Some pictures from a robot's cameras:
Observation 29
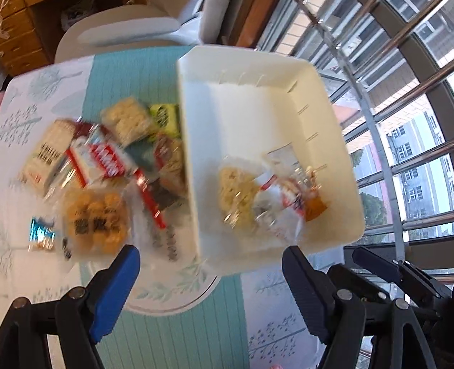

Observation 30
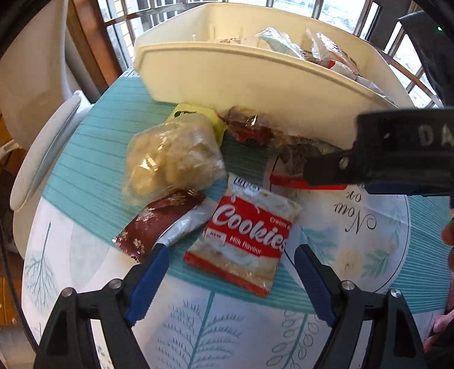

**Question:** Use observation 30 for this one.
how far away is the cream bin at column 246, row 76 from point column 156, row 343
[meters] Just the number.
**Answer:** 0.240

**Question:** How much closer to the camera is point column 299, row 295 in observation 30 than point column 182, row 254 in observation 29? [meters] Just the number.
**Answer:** 0.166

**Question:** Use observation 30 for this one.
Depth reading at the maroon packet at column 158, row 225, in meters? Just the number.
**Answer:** 0.128

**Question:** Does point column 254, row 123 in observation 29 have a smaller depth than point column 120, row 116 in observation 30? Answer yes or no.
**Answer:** no

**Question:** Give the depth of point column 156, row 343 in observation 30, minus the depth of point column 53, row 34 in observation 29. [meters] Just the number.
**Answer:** -0.658

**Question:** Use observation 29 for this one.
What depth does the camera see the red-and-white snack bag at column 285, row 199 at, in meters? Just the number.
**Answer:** 0.271

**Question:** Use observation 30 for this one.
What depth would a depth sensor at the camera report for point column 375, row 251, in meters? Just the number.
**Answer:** 0.135

